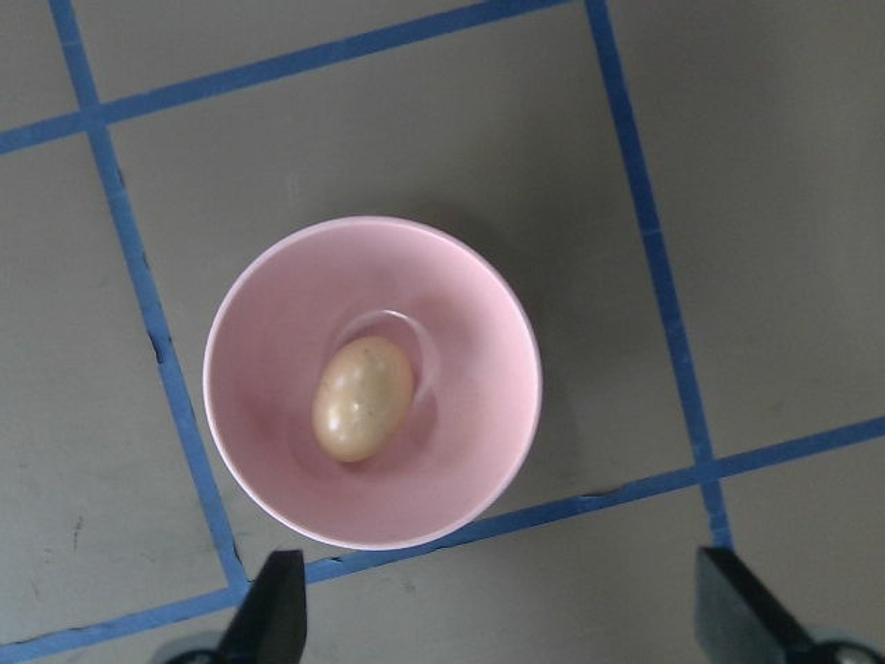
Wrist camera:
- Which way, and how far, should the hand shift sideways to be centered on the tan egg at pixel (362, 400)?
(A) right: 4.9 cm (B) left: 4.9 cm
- B
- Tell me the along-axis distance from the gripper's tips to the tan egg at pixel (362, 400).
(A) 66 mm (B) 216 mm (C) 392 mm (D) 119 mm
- D
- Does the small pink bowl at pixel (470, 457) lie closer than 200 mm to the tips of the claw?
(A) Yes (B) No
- A
